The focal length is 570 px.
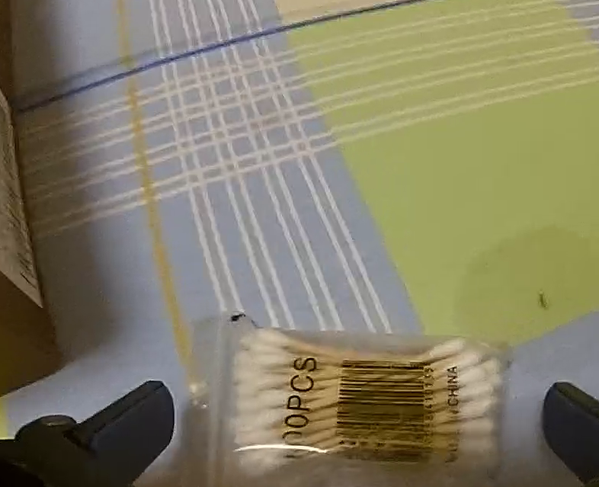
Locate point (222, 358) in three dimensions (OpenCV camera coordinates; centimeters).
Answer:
(-2.5, 3.6, 17.8)

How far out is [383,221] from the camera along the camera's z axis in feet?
0.655

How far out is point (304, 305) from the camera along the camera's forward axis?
0.185 metres

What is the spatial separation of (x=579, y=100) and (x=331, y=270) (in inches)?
5.43

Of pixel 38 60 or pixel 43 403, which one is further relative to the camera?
pixel 38 60

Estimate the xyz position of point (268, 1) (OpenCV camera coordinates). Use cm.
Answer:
(-1.7, -11.9, 26.2)

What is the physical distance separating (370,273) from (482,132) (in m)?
0.078

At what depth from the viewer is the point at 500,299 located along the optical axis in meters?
0.182

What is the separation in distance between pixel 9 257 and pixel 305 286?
0.098 metres

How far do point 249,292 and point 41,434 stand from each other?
0.104 meters

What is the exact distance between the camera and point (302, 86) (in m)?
0.233

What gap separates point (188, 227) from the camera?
0.203 metres

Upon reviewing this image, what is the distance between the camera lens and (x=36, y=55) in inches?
10.04

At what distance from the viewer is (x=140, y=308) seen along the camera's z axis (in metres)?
0.188

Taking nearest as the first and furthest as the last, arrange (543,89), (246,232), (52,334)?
1. (52,334)
2. (246,232)
3. (543,89)

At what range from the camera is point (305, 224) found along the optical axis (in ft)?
0.659

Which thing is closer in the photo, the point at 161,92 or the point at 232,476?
the point at 232,476

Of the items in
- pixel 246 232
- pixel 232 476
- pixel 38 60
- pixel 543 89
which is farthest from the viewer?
pixel 38 60

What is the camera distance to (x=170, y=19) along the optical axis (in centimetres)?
26.0

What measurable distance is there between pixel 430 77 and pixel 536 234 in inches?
3.33

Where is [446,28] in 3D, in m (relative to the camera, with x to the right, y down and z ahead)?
(0.067, -0.102, 0.249)

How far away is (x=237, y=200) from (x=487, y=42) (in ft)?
0.456
